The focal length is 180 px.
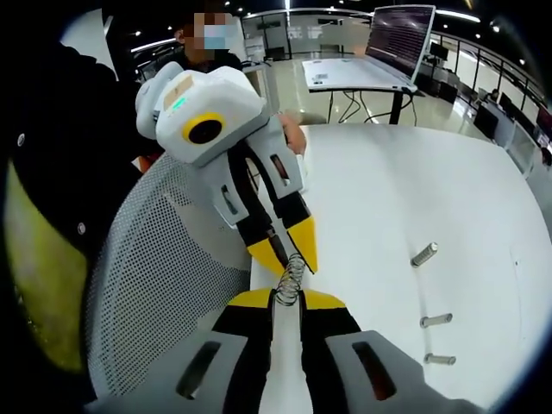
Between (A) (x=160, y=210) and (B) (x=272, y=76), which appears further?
(B) (x=272, y=76)

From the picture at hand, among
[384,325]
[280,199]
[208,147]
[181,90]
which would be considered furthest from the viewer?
[384,325]

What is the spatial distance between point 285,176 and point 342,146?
0.307m

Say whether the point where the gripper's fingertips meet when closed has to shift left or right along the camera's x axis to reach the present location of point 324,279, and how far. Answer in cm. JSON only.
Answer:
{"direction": "right", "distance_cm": 5.1}

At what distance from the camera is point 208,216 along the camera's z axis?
0.235 meters

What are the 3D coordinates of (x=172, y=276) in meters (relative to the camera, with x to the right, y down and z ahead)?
(-0.130, 0.077, 0.177)

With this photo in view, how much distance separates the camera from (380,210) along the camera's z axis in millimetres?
276

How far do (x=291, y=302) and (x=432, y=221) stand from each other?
0.956 feet

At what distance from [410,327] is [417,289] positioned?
56 mm

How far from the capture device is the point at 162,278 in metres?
0.166

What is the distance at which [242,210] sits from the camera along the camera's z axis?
14.7 cm

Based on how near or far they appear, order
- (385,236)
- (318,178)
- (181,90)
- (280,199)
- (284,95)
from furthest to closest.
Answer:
(284,95) > (318,178) > (385,236) > (280,199) > (181,90)

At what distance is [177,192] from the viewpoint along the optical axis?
0.641 ft

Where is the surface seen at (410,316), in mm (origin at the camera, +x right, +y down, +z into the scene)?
(172, 142, 171)

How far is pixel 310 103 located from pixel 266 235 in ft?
8.951

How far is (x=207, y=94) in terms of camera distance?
3.05 inches

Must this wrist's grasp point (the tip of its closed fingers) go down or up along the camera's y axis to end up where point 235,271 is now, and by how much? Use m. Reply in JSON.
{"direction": "down", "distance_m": 0.030}

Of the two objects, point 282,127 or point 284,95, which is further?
point 284,95

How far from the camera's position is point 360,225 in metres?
0.266

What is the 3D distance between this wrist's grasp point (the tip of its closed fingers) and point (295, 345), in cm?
11.9

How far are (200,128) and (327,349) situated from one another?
0.126m

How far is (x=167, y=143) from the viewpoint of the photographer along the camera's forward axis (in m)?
0.092

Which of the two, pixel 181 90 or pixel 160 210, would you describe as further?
pixel 160 210

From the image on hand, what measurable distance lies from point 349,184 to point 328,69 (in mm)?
350

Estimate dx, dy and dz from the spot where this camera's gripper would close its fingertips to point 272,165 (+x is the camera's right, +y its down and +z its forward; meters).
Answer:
(-0.012, -0.097, 0.013)

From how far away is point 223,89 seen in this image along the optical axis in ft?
0.263

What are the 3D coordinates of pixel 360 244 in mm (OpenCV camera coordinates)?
(112, 50, 249)
